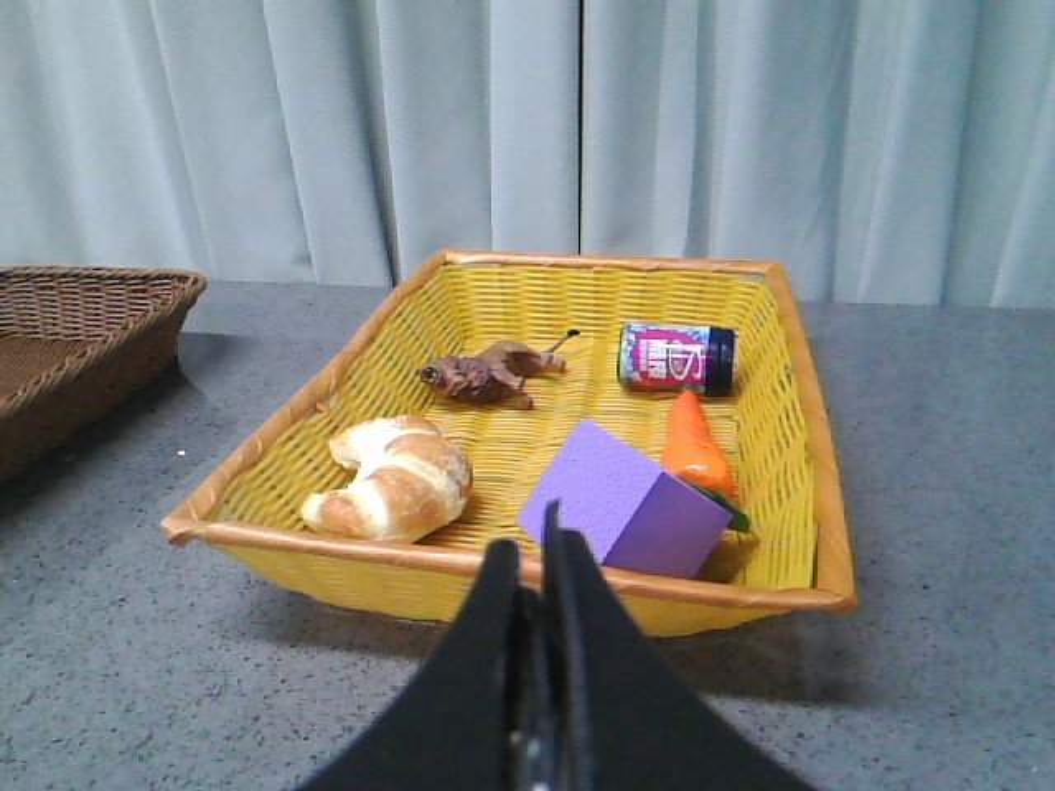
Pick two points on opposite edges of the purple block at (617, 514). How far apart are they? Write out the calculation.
Real span ≈ 8.1 cm
Endpoints: (547, 470), (699, 566)
Apparent span = sqrt((699 - 547)^2 + (566 - 470)^2) = 180 px
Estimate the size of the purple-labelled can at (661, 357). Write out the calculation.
Real span ≈ 7.6 cm
Endpoints: (619, 355), (733, 362)
Apparent span = sqrt((733 - 619)^2 + (362 - 355)^2) = 114 px
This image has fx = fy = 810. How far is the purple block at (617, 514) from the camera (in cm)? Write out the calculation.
Distance = focal length * real span / apparent span = 810 * 8.1 / 180 = 36.5 cm
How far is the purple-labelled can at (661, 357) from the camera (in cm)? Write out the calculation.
Distance = focal length * real span / apparent span = 810 * 7.6 / 114 = 54.0 cm
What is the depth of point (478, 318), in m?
0.68
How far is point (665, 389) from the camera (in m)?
0.57
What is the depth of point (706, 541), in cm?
36.8
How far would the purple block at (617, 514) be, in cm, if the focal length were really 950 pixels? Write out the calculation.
Distance = focal length * real span / apparent span = 950 * 8.1 / 180 = 42.8 cm
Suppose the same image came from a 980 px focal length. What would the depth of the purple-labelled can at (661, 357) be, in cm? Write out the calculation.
Distance = focal length * real span / apparent span = 980 * 7.6 / 114 = 65.3 cm
